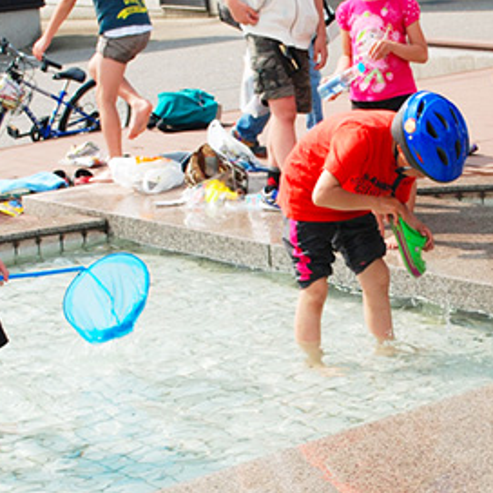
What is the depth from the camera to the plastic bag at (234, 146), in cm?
871.9
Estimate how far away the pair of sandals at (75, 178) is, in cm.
956.2
